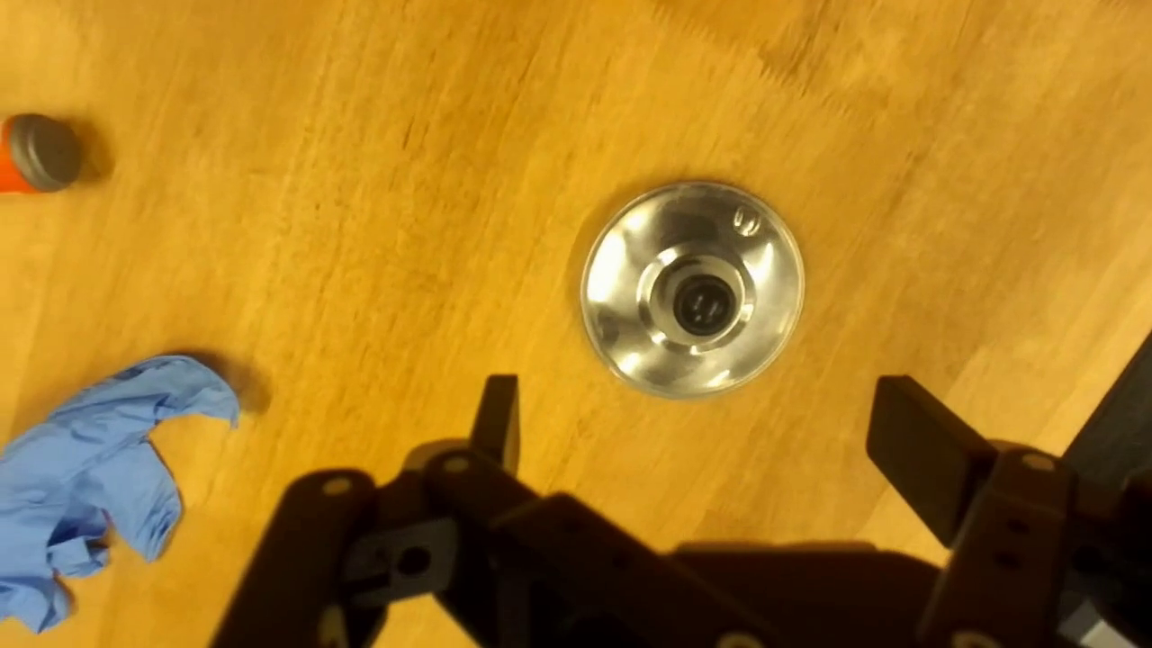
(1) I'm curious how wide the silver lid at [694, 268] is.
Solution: roughly 9.4cm
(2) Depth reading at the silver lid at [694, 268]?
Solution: roughly 26.8cm
